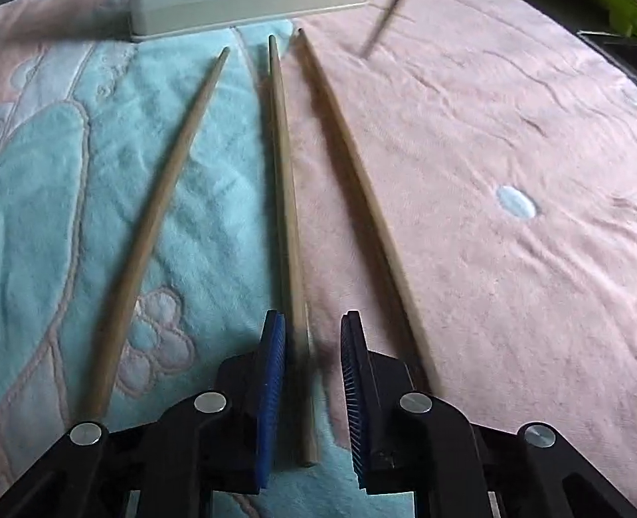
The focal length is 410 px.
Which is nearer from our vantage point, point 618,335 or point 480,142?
point 618,335

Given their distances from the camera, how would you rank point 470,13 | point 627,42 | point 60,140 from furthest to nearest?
point 627,42, point 470,13, point 60,140

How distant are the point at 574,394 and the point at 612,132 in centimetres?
20.2

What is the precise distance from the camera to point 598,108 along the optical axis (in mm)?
240

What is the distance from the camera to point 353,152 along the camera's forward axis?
182mm

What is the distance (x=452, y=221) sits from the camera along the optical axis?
0.168 meters

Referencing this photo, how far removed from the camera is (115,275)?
141mm

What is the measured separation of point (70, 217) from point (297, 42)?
7.11 inches

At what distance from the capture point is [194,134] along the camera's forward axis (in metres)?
0.184

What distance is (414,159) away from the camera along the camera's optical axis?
186 mm

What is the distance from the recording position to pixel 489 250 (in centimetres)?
16.1

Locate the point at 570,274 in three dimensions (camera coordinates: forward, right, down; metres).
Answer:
(0.156, 0.111, 0.009)

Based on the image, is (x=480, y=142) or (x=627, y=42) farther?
(x=627, y=42)

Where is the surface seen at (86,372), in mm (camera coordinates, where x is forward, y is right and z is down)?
(120, -78, 40)

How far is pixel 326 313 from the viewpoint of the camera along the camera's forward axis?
0.463ft

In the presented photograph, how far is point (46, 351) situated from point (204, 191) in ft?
0.300

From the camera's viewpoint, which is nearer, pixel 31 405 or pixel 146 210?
pixel 31 405

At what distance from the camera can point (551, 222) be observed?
0.564ft

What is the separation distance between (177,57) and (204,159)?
0.335ft

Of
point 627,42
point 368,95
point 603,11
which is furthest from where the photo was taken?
point 603,11

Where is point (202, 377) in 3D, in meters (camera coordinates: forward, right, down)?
(0.125, -0.037, 0.039)

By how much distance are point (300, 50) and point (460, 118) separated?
0.109 metres

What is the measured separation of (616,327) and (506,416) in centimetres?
7.2
